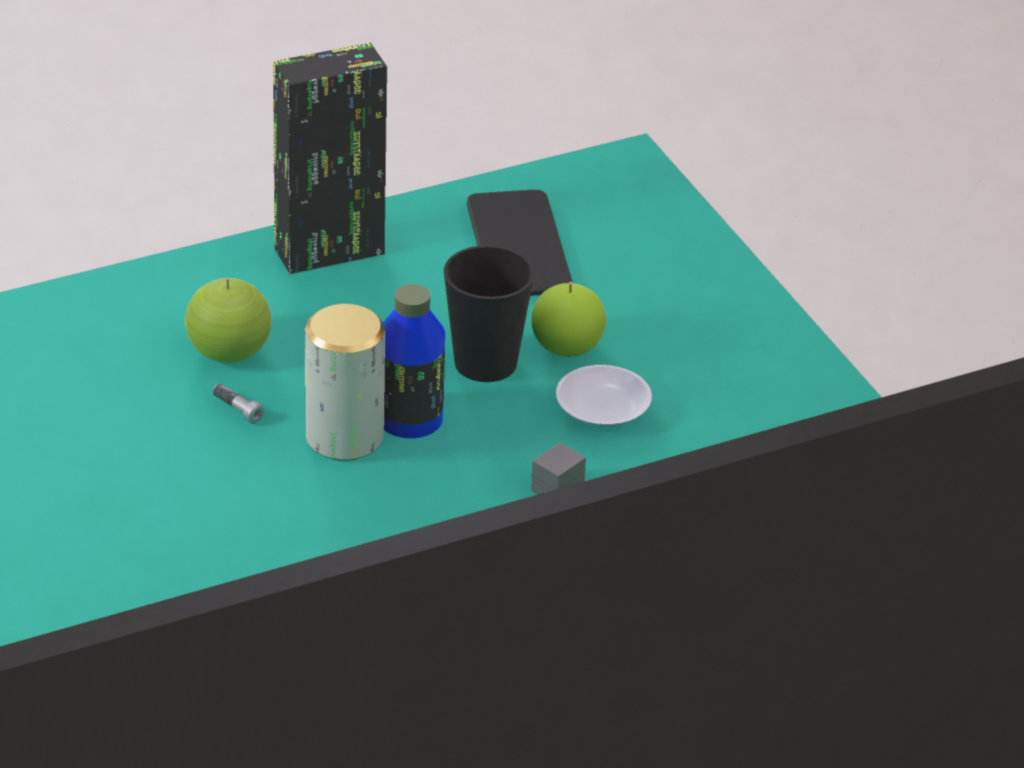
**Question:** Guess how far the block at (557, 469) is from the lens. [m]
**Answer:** About 3.06 meters.

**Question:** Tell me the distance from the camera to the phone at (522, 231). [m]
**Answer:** About 3.36 meters.

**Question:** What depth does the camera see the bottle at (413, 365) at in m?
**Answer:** About 3.08 meters.

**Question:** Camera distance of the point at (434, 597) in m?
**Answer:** About 2.20 meters.

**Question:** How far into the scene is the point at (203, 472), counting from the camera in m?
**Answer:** About 3.09 meters.

